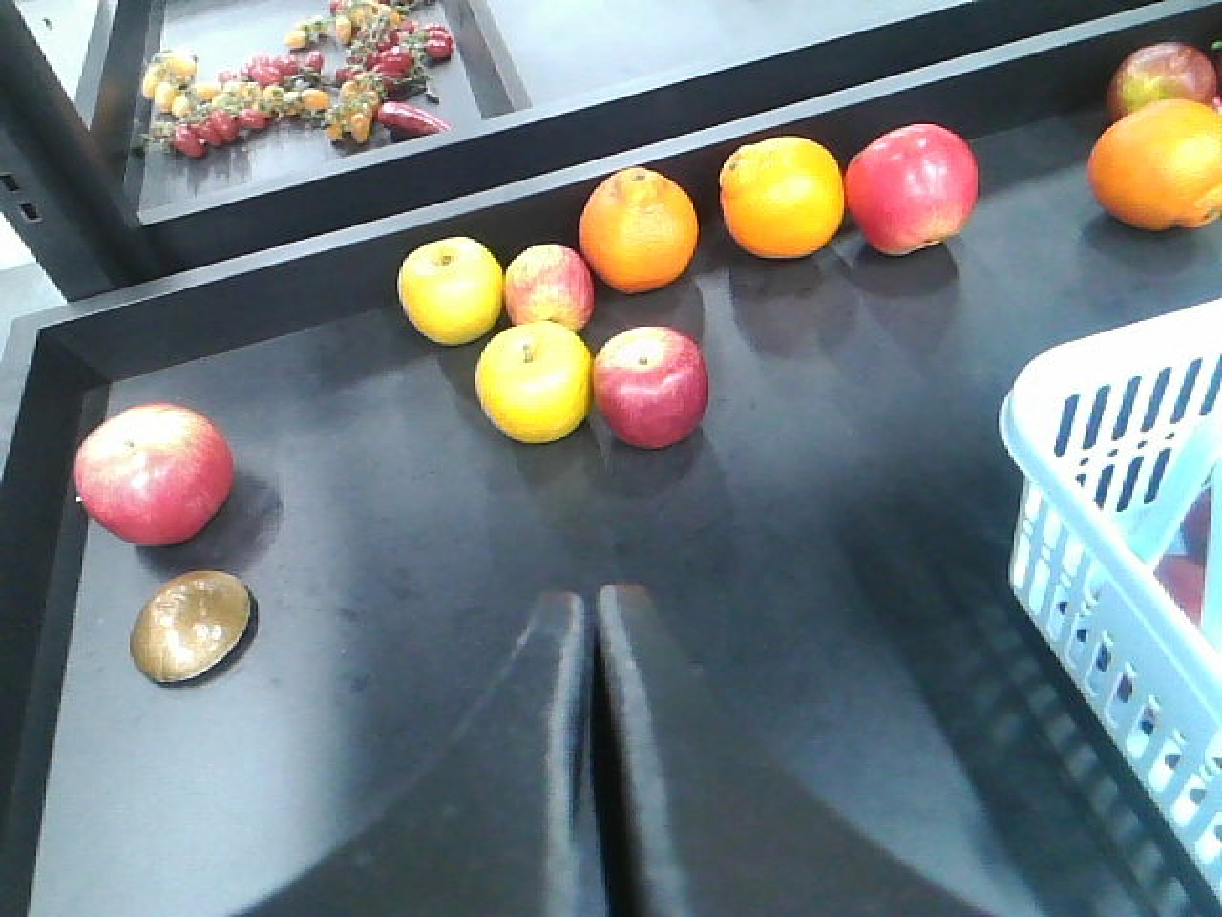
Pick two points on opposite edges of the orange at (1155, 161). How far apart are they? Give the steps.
Real span ≈ 8.9 cm
Opposite edges: (1155, 102), (1155, 228)
Apparent span = 228 - 102 = 126 px
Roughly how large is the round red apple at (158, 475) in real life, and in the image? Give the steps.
Real span ≈ 9.1 cm
Opposite edges: (105, 422), (205, 522)
Apparent span = √((205 - 105)² + (522 - 422)²) = 141 px
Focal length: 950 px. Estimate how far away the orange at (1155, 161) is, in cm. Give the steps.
Distance = focal length · real span / apparent span = 950 · 8.9 / 126 = 67.1 cm
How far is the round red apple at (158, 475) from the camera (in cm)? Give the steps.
Distance = focal length · real span / apparent span = 950 · 9.1 / 141 = 61.3 cm
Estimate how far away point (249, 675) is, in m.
0.574
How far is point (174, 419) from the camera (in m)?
0.625
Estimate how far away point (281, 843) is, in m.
0.500
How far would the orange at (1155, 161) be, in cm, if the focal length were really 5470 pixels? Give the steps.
Distance = focal length · real span / apparent span = 5470 · 8.9 / 126 = 386.4 cm
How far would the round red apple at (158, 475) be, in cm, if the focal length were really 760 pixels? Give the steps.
Distance = focal length · real span / apparent span = 760 · 9.1 / 141 = 49.0 cm
